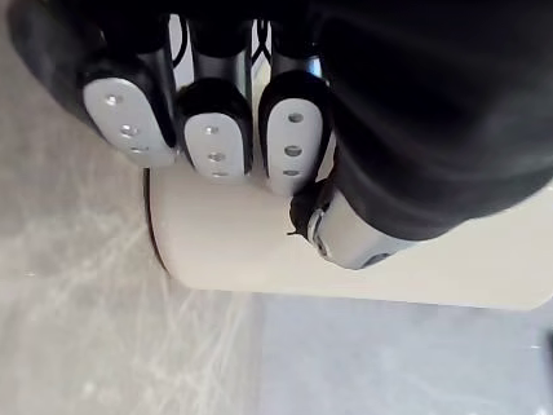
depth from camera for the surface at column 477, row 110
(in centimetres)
~4.4 cm
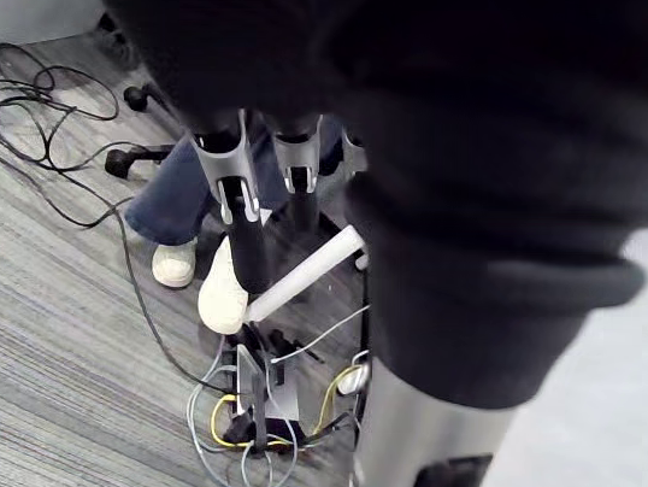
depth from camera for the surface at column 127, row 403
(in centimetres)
~64.6 cm
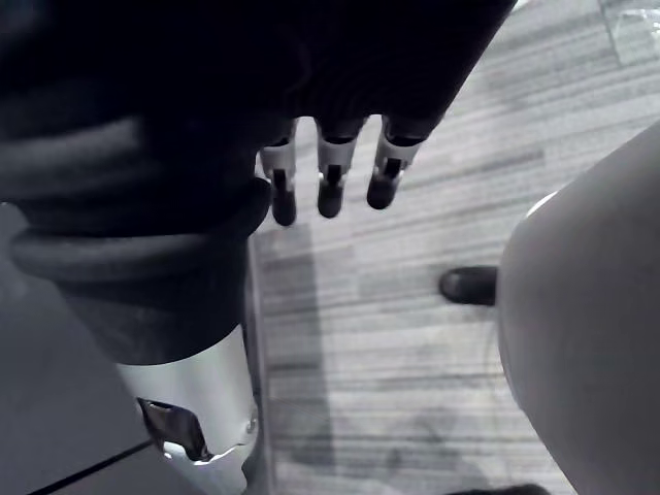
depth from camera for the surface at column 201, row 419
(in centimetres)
~6.9 cm
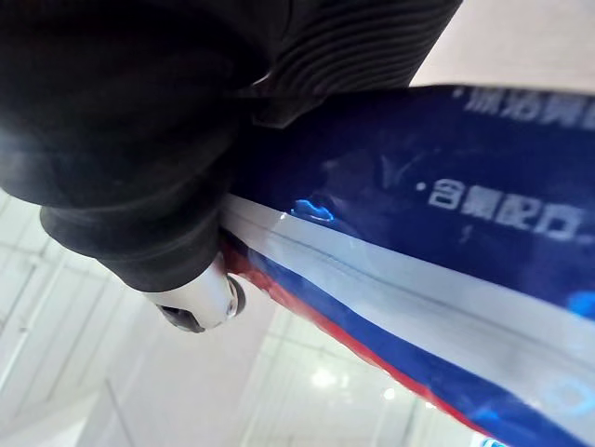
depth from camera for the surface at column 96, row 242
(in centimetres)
~7.4 cm
